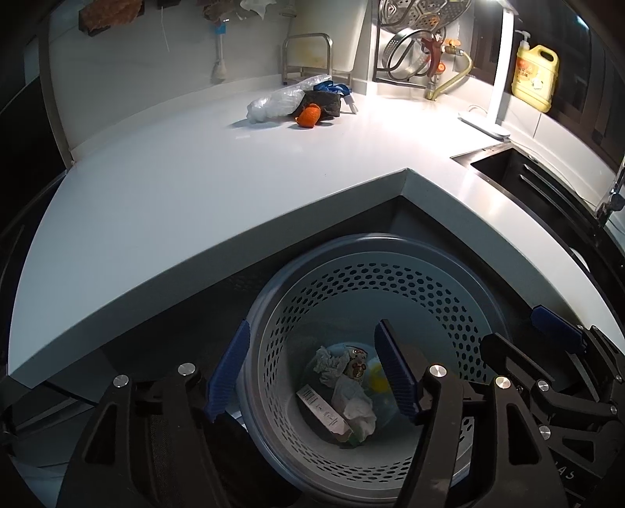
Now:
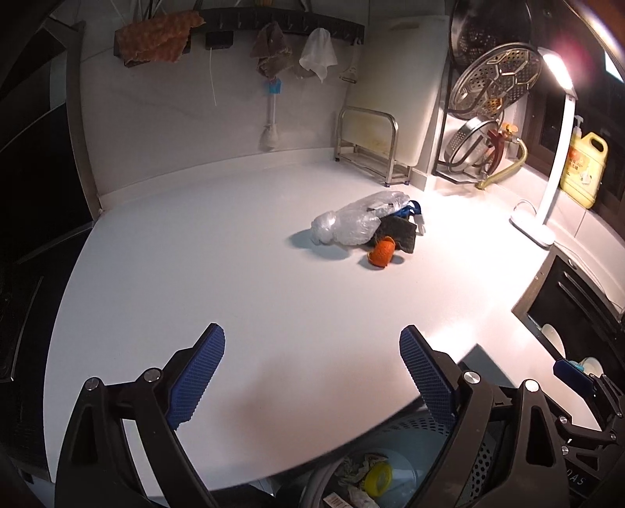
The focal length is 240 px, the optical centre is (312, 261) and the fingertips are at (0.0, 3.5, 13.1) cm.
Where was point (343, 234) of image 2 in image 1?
[273, 107]
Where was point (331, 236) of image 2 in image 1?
[264, 113]
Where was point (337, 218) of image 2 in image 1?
[268, 98]
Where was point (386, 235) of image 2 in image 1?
[311, 103]
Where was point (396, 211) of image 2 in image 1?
[318, 84]
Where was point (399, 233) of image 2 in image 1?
[324, 103]
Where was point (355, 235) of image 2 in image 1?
[282, 104]
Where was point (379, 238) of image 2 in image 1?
[305, 107]
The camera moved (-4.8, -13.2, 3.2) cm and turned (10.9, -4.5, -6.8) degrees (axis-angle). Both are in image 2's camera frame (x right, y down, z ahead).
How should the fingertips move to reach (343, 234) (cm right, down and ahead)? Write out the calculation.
In image 1: (273, 107)
Lens distortion: too large to triangulate
Estimated depth ≈ 29.5 cm
Right of the camera = (x - centre x) * depth / focal length = (343 - 312) * 29.5 / 240 = 3.8 cm
Down from the camera = (y - centre y) * depth / focal length = (234 - 261) * 29.5 / 240 = -3.3 cm
Offset = (right, down, depth) - fingertips = (3.8, -3.3, 29.5) - (0.0, 3.5, 13.1) = (3.8, -6.8, 16.4) cm
Between the fingers? no
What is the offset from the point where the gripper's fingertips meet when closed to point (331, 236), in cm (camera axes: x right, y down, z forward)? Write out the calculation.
In image 1: (264, 113)
Lens distortion: too large to triangulate
Estimated depth ≈ 31.1 cm
Right of the camera = (x - centre x) * depth / focal length = (331 - 312) * 31.1 / 240 = 2.5 cm
Down from the camera = (y - centre y) * depth / focal length = (236 - 261) * 31.1 / 240 = -3.2 cm
Offset = (right, down, depth) - fingertips = (2.5, -3.2, 31.1) - (0.0, 3.5, 13.1) = (2.5, -6.7, 18.0) cm
Between the fingers? no
